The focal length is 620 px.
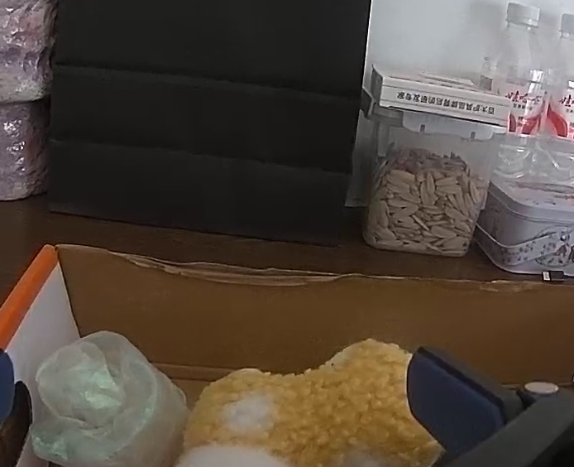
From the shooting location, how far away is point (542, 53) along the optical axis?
1.816 ft

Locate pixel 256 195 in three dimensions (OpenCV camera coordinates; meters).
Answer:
(-0.025, -0.031, 0.506)

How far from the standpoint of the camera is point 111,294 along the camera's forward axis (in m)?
0.300

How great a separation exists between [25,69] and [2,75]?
21mm

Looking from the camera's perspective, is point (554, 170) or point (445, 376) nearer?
point (445, 376)

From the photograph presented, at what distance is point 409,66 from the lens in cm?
58.5

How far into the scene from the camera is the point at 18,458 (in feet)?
0.691

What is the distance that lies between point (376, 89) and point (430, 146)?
0.082 meters

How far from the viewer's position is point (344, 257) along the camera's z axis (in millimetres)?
502

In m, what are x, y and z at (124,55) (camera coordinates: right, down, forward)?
(-0.129, -0.143, 0.470)

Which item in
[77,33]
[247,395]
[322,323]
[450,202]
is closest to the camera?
[247,395]

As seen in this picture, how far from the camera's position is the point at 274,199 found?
507 mm

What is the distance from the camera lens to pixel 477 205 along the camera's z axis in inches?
20.30

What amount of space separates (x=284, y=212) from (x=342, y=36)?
151 mm

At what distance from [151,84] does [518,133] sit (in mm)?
339

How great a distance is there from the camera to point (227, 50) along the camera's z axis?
469 millimetres

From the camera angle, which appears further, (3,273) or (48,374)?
(3,273)

